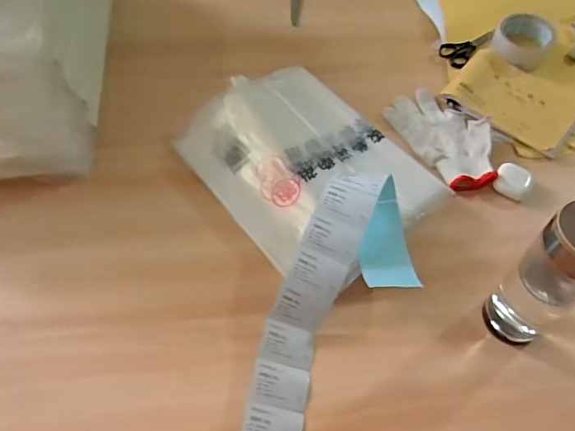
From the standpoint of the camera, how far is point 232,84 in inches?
27.16

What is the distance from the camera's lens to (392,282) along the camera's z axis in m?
0.52

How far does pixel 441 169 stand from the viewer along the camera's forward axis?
64.7cm

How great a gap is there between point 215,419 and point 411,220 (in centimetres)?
31.0

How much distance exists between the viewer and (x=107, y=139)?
680mm

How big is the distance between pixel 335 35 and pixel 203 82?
0.25m

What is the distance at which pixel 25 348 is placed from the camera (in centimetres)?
54.8

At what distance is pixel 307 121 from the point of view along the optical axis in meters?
0.65

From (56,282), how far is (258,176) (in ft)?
0.89

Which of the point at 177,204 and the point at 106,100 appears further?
the point at 106,100

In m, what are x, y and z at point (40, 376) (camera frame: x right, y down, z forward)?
(-0.262, 0.172, 0.533)

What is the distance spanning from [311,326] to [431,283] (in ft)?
0.51

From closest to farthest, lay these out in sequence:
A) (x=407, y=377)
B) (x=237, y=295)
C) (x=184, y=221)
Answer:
(x=407, y=377) → (x=237, y=295) → (x=184, y=221)

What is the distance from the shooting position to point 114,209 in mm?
636

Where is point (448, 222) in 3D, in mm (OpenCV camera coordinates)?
(204, 9, 605)

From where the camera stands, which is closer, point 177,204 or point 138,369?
point 138,369

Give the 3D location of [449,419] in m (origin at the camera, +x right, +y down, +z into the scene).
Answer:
(0.164, 0.206, 0.482)

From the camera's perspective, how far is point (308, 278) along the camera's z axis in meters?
0.52

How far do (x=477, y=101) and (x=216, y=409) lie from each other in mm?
557

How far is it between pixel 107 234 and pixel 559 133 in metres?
0.64

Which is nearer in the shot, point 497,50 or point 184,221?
point 184,221

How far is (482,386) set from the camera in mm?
501

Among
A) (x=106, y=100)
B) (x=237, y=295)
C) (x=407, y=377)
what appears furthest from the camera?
(x=106, y=100)
